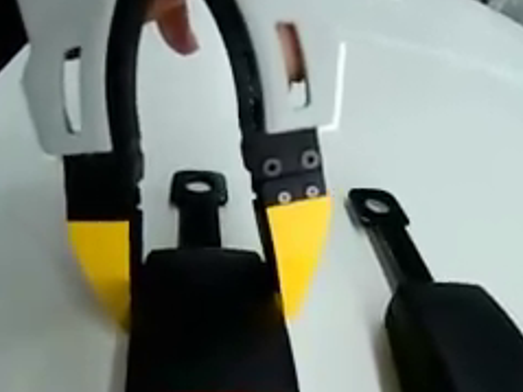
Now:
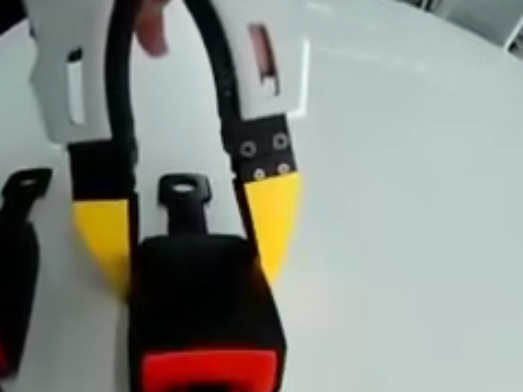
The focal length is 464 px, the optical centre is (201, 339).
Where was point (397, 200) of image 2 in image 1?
out of view
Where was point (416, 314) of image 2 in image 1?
out of view
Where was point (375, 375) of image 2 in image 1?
out of view
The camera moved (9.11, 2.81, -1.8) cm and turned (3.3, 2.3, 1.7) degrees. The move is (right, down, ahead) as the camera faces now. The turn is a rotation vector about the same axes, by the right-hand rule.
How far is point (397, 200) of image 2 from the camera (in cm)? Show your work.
Match in image 1: out of view, so can't triangulate
Depth by eye ≈ 26.3 cm
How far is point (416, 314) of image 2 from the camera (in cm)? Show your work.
Match in image 1: out of view, so can't triangulate
Depth by eye ≈ 20.0 cm
